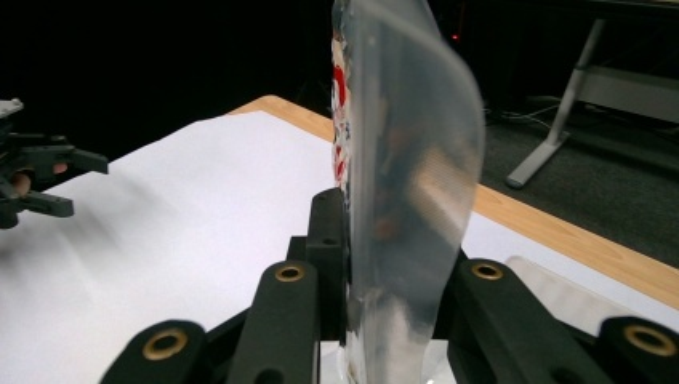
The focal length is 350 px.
Tell me: the spot at pixel 130,189 or the spot at pixel 418,183, which is nearer the camera?
[A] the spot at pixel 130,189 [B] the spot at pixel 418,183
[B] the spot at pixel 418,183
What is the depth value of the spot at pixel 527,103?
[A] 2.75 metres [B] 1.82 metres [C] 1.21 metres
[B] 1.82 metres
Work out how far the spot at pixel 160,216 is from the camera's viewpoint.
[A] 0.75 metres [B] 0.47 metres [C] 0.29 metres [D] 1.21 metres
[B] 0.47 metres
Give the depth of the spot at pixel 550,42 relative to the camera.
[A] 0.80 metres [B] 1.62 metres [C] 1.14 metres [D] 2.29 metres
[B] 1.62 metres
Tell me if the spot at pixel 585,53 is beyond 3 metres from the camera.
[A] No [B] Yes
[A] No
From where this photo was taken, how far away is the spot at pixel 553,26?
[A] 2.71 metres [B] 4.70 metres [C] 0.91 metres [D] 1.57 metres
[D] 1.57 metres
Please compute the straight-line distance between the spot at pixel 553,26 and the spot at pixel 160,216.
[A] 1.82 metres [B] 3.56 metres
[A] 1.82 metres
